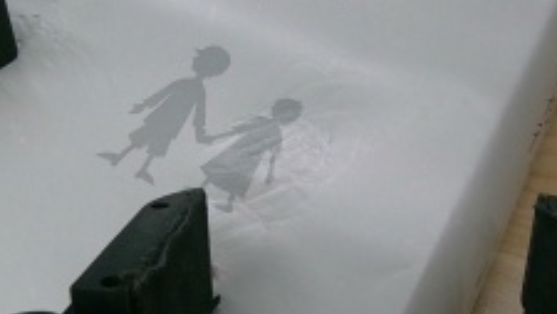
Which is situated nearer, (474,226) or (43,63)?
(474,226)

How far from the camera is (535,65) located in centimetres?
14.6

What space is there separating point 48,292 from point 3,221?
2.4cm

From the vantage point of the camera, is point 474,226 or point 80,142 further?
point 80,142

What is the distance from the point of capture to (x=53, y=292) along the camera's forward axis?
112 millimetres

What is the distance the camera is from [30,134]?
0.137 m

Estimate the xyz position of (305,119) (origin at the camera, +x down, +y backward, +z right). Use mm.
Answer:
(-8, -128, 7)

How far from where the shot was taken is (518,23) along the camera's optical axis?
15.2cm

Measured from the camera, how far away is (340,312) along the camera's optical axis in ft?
0.307

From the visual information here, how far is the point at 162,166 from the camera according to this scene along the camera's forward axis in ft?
0.412

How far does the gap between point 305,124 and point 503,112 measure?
0.171 feet

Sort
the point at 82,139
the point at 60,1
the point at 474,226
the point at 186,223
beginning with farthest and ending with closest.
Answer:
the point at 60,1
the point at 82,139
the point at 474,226
the point at 186,223

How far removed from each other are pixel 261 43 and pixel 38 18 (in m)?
0.061

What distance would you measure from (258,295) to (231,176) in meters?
0.032

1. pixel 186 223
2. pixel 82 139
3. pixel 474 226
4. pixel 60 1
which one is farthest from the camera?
pixel 60 1

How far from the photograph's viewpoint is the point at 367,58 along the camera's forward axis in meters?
0.139

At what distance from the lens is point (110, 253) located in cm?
7.7

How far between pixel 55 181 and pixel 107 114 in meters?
0.020

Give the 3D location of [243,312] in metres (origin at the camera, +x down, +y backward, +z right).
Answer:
(0.028, -0.096, -0.006)

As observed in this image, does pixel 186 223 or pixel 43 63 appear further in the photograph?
pixel 43 63

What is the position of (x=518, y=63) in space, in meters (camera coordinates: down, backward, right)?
(-0.025, -0.144, 0.065)

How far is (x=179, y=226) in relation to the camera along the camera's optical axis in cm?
8.4

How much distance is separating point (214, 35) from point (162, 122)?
0.028 metres
